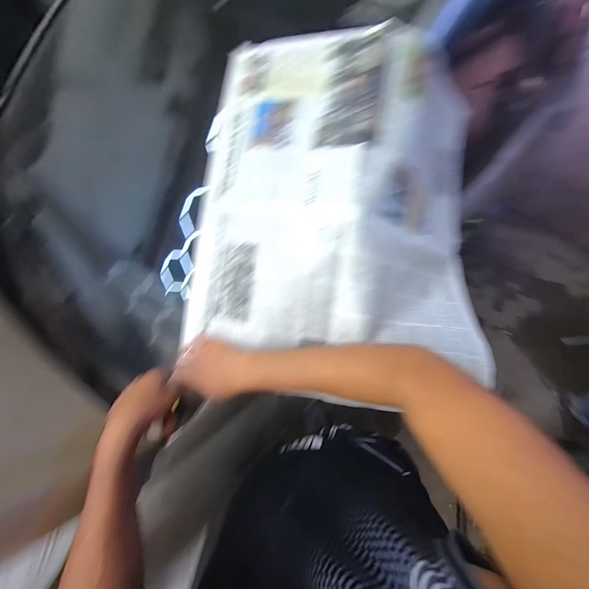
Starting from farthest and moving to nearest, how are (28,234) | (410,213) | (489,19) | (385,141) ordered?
1. (489,19)
2. (28,234)
3. (410,213)
4. (385,141)

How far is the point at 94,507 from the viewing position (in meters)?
0.28

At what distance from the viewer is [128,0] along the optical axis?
3.502 ft

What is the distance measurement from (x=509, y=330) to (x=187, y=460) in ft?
5.98

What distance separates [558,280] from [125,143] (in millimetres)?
2789

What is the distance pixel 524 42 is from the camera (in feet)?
4.21

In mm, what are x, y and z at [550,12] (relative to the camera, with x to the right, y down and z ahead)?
(1208, -1327, 1167)

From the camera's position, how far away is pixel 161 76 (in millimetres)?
1324

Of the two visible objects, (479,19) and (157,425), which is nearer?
(157,425)

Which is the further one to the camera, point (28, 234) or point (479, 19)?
point (479, 19)

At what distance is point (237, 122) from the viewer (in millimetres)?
463

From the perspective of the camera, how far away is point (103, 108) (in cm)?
111.8

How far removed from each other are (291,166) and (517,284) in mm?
1851

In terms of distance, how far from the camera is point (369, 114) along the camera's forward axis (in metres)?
0.39

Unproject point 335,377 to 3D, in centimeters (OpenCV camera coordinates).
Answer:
(5.1, 10.3, 30.8)

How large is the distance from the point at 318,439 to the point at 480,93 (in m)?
2.12

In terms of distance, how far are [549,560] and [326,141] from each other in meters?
0.50

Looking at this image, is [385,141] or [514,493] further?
[385,141]

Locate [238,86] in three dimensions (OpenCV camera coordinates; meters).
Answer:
(-0.107, -0.400, 0.475)

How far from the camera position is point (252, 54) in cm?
47.2

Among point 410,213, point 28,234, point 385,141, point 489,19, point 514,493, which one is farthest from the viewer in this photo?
point 489,19

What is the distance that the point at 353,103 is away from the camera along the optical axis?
40.7 centimetres

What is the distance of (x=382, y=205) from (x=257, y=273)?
232 mm
